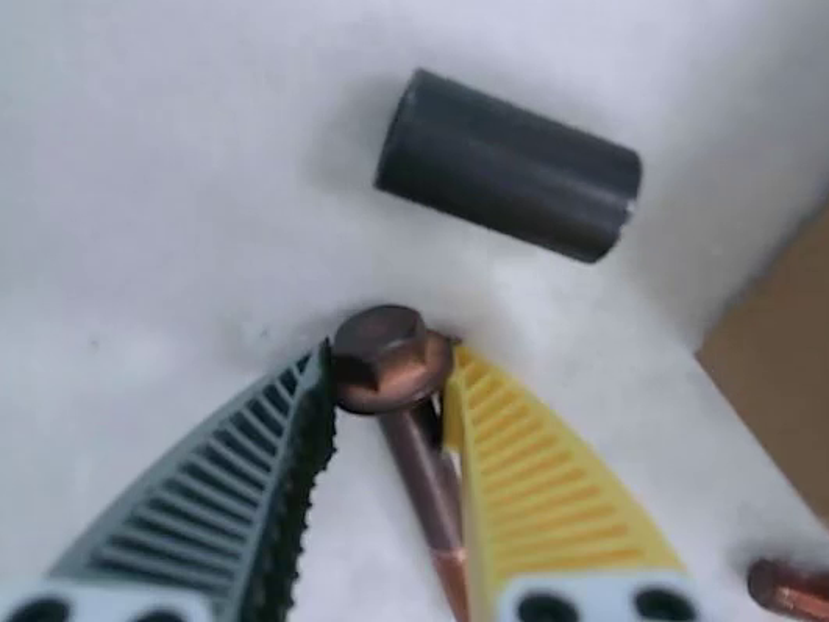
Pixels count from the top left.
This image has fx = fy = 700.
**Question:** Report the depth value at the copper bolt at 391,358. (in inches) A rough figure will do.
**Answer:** 4 in

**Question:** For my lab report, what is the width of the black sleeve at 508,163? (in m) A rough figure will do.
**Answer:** 0.02 m

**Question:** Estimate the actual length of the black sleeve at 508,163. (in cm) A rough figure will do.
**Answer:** 4 cm

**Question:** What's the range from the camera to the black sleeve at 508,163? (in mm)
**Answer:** 97 mm

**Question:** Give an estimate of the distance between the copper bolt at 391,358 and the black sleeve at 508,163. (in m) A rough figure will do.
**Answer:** 0.04 m

